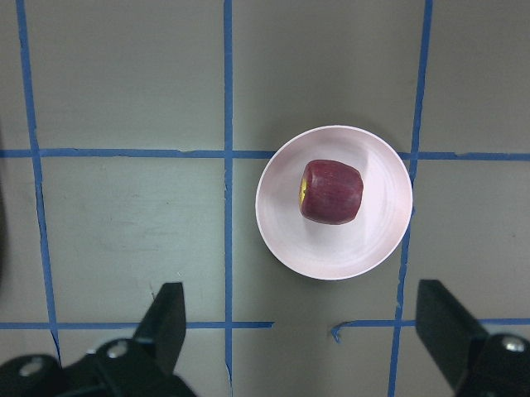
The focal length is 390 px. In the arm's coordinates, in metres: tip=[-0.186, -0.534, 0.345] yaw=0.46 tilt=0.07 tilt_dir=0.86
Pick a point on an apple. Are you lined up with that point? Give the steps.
Apple: pixel (332, 186)
Going straight down, the gripper lands at: (270, 180)
Gap right in the image ≈ 0.066 m
Gap up in the image ≈ 0.001 m
Image right, in the arm's axes = (cos(yaw), sin(yaw)) = (cos(0.46), sin(0.46)) = (0.896, 0.444)
Image up, in the arm's axes = (-sin(yaw), cos(yaw)) = (-0.444, 0.896)
Move = gap right × image right + gap up × image up = 0.066 × (0.896, 0.444) + 0.001 × (-0.444, 0.896) = (0.059, 0.030) m
Goal = tip + move = (-0.186, -0.534) + (0.059, 0.030) = (-0.127, -0.504) m
Length of the move = √(0.059² + 0.030²) = 0.066 m
Lined up (within 0.02 m)? 0.066 ≥ 0.02, so no
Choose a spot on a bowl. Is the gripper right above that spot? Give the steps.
Bowl: pixel (320, 251)
Going straight down, the gripper lands at: (270, 180)
Gap right in the image ≈ 0.067 m
Gap up in the image ≈ -0.100 m
Image right, in the arm's axes = (cos(yaw), sin(yaw)) = (cos(0.46), sin(0.46)) = (0.896, 0.444)
Image up, in the arm's axes = (-sin(yaw), cos(yaw)) = (-0.444, 0.896)
Move = gap right × image right + gap up × image up = 0.067 × (0.896, 0.444) + (-0.100) × (-0.444, 0.896) = (0.104, -0.060) m
Goal = tip + move = (-0.186, -0.534) + (0.104, -0.060) = (-0.082, -0.594) m
Length of the move = √(0.104² + (-0.060)²) = 0.120 m
Lined up (within 0.02 m)? 0.120 ≥ 0.02, so no
